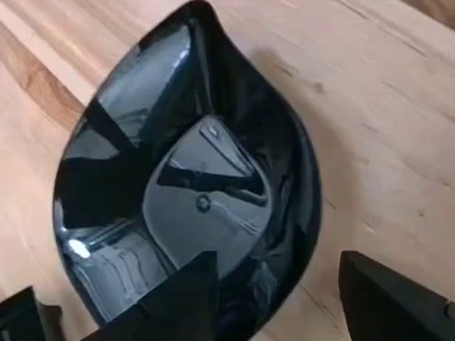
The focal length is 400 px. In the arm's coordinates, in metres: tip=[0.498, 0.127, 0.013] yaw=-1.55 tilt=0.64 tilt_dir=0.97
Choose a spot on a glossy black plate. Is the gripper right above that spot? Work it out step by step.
Glossy black plate: pixel (187, 176)
Spot straight below the gripper: (283, 265)
Offset right in the picture ≈ -0.021 m
Offset up in the picture ≈ 0.023 m
Picture right, in the arm's axes = (cos(yaw), sin(yaw)) = (cos(-1.55), sin(-1.55)) = (0.021, -1.000)
Picture up, in the arm's axes = (-sin(yaw), cos(yaw)) = (1.000, 0.021)
Move = offset right · picture right + offset up · picture up = -0.021 · (0.021, -1.000) + 0.023 · (1.000, 0.021) = (0.023, 0.021) m
New position = tip + move = (0.498, 0.127) + (0.023, 0.021) = (0.521, 0.148) m
Distance to move = √(0.023² + 0.021²) = 0.031 m
Lined up (within 0.02 m)? 0.031 ≥ 0.02, so no
